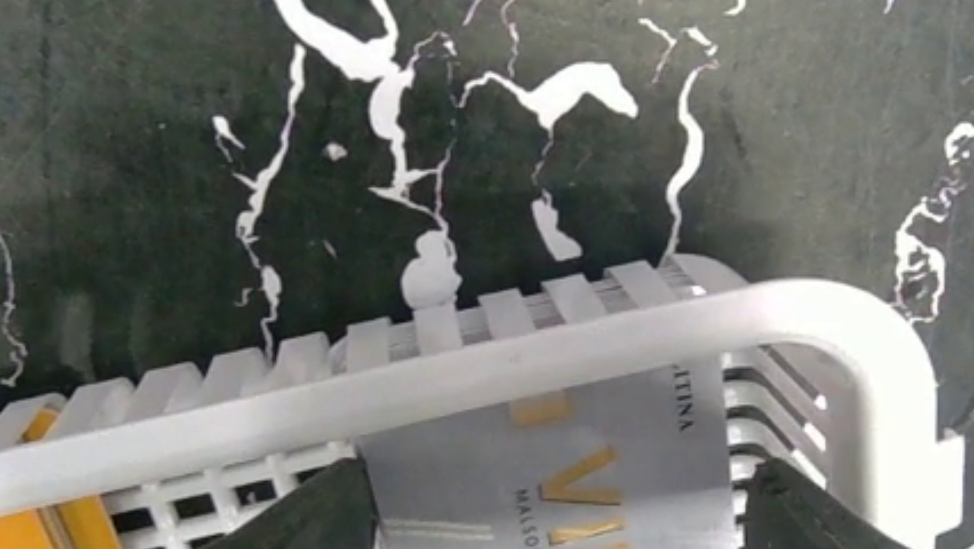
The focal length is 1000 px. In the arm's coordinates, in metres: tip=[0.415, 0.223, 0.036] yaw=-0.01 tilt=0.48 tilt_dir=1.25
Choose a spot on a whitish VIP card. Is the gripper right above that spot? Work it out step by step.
Whitish VIP card: pixel (556, 502)
Going straight down, the gripper lands at: (556, 477)
Offset right in the picture ~ 0.000 m
Offset up in the picture ~ 0.000 m
Picture right, in the arm's axes = (cos(yaw), sin(yaw)) = (cos(-0.01), sin(-0.01)) = (1.000, -0.010)
Picture up, in the arm's axes = (-sin(yaw), cos(yaw)) = (0.010, 1.000)
Move = offset right * picture right + offset up * picture up = 0.000 * (1.000, -0.010) + 0.000 * (0.010, 1.000) = (0.000, 0.000) m
Goal = tip + move = (0.415, 0.223) + (0.000, 0.000) = (0.415, 0.223) m
Distance to move = sqrt(0.000**2 + 0.000**2) = 0.000 m
Lined up (within 0.02 m)? 0.000 < 0.02, so yes
